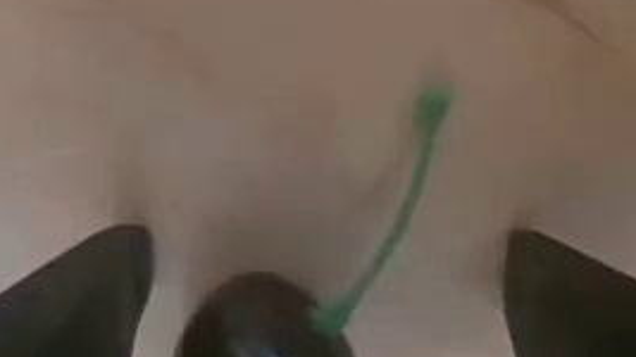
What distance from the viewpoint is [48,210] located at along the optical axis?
10.0 cm

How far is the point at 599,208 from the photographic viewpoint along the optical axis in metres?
0.106

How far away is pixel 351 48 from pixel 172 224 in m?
0.034

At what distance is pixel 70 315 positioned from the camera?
0.238 feet

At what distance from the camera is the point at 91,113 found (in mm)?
95

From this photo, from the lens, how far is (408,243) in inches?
4.18

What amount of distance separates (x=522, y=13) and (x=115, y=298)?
0.190ft

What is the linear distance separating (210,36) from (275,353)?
1.60 inches

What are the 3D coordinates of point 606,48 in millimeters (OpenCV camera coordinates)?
(35, -16, 97)

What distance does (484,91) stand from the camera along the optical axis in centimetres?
9.8

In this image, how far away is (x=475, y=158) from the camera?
0.102 meters

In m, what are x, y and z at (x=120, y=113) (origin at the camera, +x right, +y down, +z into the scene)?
(-0.025, -0.008, 0.095)

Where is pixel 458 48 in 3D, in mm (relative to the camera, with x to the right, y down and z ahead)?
(17, -16, 95)

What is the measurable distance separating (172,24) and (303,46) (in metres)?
0.016

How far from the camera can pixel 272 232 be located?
0.104 meters

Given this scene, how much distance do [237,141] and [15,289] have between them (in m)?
0.034

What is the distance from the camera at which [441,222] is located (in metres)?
0.105

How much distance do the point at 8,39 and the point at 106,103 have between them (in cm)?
1.4
